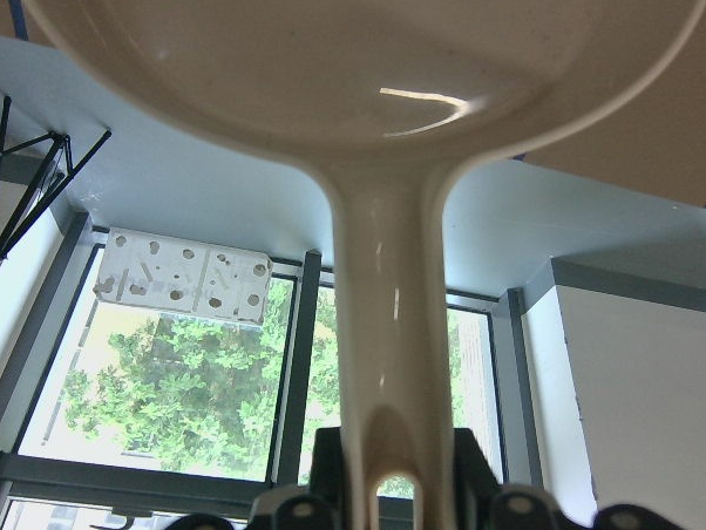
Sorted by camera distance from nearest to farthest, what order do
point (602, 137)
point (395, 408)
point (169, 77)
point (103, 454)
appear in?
point (395, 408) → point (169, 77) → point (602, 137) → point (103, 454)

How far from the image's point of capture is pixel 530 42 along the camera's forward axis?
19.5 centimetres

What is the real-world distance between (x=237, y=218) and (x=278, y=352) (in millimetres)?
499

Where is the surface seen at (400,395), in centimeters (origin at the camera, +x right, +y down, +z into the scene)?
(1.2, 3.3, 13.9)

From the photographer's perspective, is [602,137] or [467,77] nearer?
[467,77]

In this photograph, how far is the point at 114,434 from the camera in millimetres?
1722

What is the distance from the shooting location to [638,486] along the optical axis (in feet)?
5.35

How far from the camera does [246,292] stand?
6.472 feet

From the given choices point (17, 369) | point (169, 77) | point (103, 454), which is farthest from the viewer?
point (103, 454)

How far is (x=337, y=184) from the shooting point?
149mm

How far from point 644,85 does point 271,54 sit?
0.12 meters

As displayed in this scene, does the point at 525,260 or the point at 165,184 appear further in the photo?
the point at 525,260

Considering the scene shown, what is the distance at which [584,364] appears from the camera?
179.3 cm

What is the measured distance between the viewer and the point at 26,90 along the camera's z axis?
1433 millimetres

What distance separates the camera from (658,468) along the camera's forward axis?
1669mm

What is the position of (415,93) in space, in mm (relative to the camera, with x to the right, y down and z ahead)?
(23, -63, 199)

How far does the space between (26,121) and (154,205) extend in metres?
0.44

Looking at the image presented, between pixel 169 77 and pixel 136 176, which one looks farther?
pixel 136 176

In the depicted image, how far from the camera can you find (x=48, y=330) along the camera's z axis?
172.1cm

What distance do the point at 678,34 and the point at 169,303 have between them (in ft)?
6.31

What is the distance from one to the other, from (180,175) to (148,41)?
1.58 metres

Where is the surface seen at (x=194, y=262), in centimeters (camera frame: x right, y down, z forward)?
(-57.7, -1.1, 197.3)

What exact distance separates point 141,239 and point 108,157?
0.40 m
